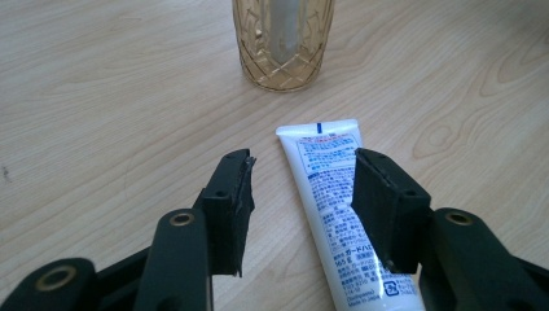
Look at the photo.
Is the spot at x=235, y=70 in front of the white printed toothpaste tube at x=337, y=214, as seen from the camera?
no
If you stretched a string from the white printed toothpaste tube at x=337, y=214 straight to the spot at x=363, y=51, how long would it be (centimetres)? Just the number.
18.3
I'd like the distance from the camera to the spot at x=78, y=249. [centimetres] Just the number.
17.0
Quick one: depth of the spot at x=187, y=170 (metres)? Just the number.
0.199
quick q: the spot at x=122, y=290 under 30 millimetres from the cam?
no
